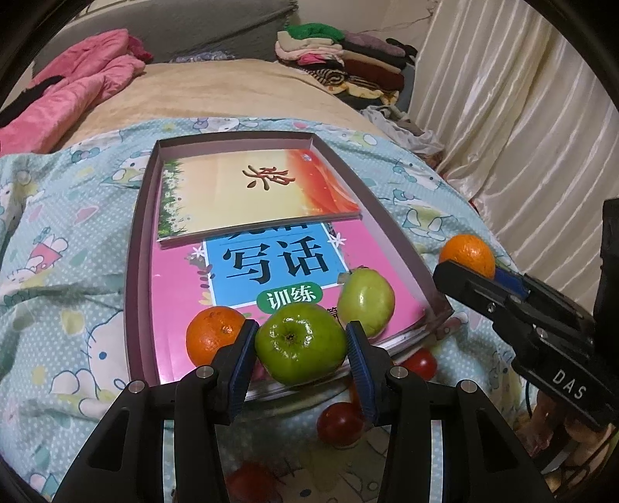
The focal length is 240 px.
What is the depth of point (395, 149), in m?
0.433
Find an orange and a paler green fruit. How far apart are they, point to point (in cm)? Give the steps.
Orange: at (211, 334), depth ≈ 11.4 cm
Paler green fruit: at (366, 302), depth ≈ 14.9 cm
Difference across the image ≈ 8.9 cm
Depth difference = 14.9 - 11.4 = 3.5 cm
Distance = sqrt(difference across the image^2 + depth difference^2) = sqrt(8.9^2 + 3.5^2) = 9.6 cm
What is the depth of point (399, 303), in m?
0.193
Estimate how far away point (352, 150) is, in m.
0.372
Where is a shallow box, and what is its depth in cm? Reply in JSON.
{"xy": [133, 247], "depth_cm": 14.4}
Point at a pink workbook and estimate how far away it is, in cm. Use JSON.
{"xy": [178, 293], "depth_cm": 15.8}
